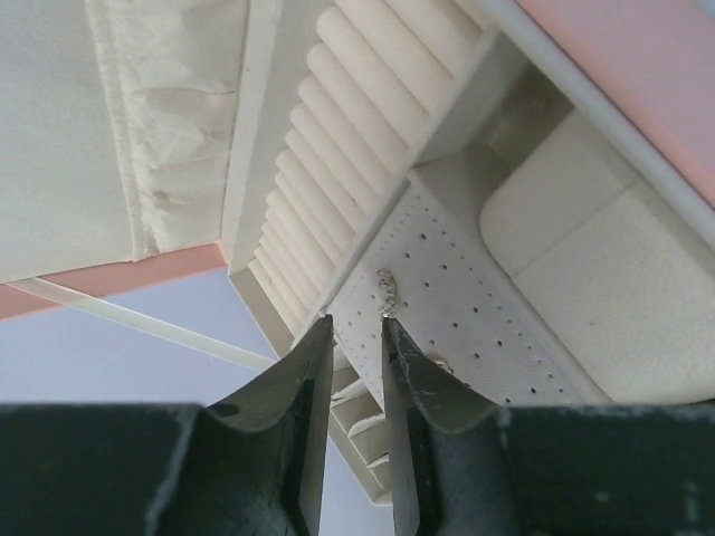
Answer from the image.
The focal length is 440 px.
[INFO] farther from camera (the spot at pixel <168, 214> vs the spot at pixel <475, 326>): the spot at pixel <168, 214>
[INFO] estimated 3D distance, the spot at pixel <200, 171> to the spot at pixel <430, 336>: 0.138 m
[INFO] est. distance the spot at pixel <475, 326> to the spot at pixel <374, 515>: 0.402 m
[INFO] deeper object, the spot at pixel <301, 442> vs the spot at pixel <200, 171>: the spot at pixel <200, 171>
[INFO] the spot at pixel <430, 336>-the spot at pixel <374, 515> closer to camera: the spot at pixel <430, 336>
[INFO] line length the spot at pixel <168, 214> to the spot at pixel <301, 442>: 0.179 m
